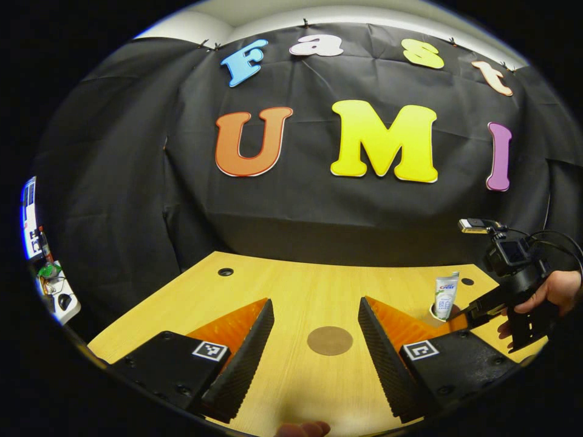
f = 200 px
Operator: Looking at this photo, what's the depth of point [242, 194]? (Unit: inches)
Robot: 28.4 inches
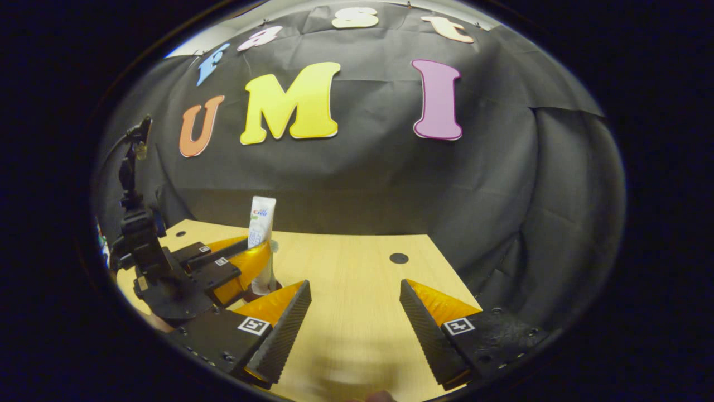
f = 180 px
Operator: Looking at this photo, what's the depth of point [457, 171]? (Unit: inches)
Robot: 19.2 inches
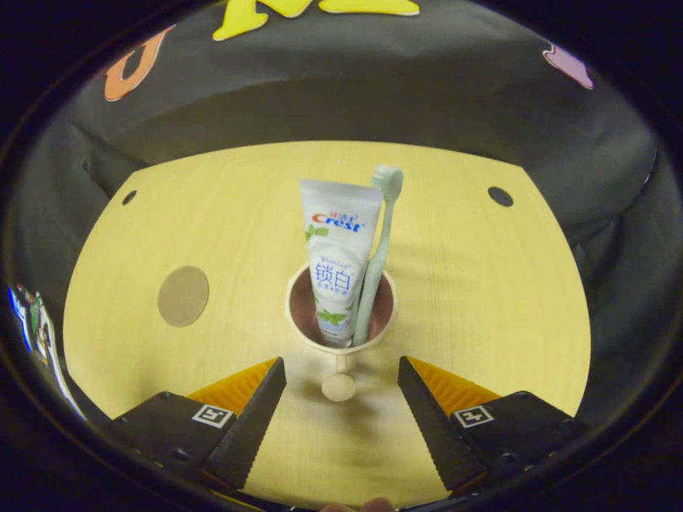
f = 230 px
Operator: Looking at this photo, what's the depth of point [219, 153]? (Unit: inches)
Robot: 17.2 inches
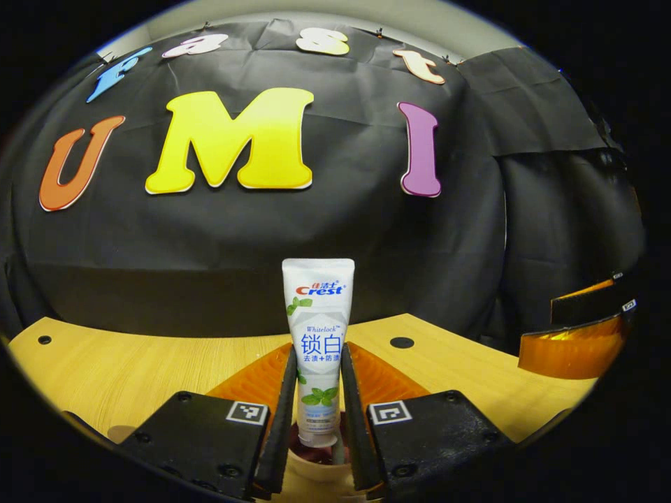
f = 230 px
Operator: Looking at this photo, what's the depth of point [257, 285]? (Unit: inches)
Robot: 18.7 inches
